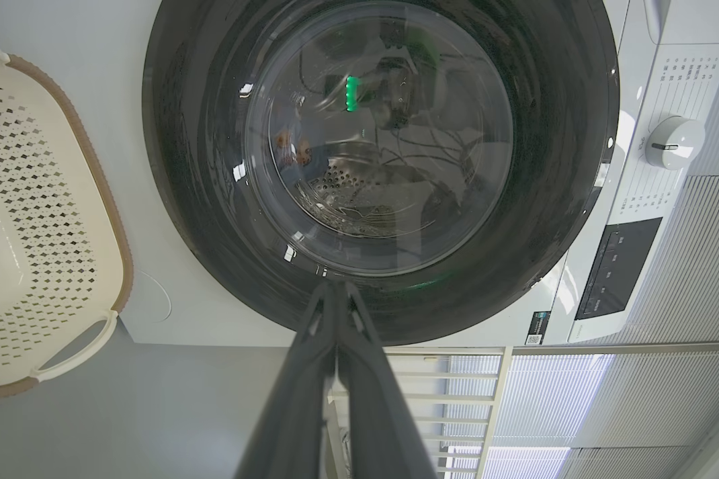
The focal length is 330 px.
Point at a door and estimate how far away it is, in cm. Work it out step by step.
Pixel: (197, 167)
Edge pixels: (153, 172), (599, 172)
Size in pixels = 599 - 153 = 446 px
Actual size ≈ 43.1 cm
Depth = focal length * actual size / size in pixels = 330 * 43.1 / 446 = 31.9 cm
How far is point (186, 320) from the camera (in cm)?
49.0
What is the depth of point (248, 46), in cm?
28.8
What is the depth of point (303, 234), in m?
0.397
